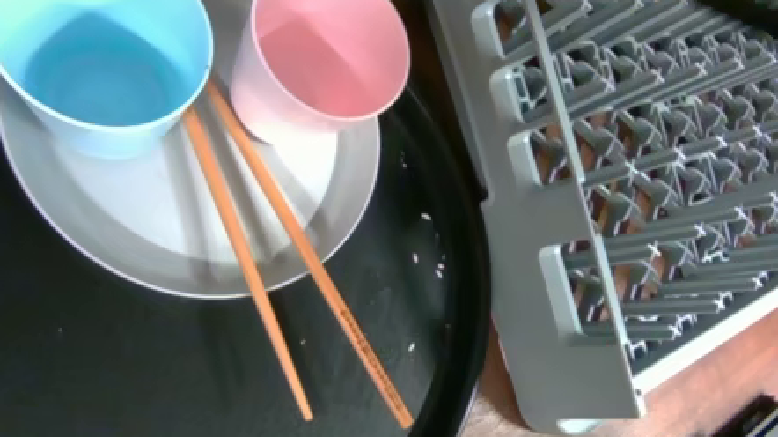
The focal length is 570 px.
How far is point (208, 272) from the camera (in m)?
0.301
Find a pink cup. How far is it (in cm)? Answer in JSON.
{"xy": [321, 67], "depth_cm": 32.0}
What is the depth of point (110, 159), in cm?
28.2
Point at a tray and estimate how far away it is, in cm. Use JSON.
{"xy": [48, 367], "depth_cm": 26.5}
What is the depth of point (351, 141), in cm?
34.6
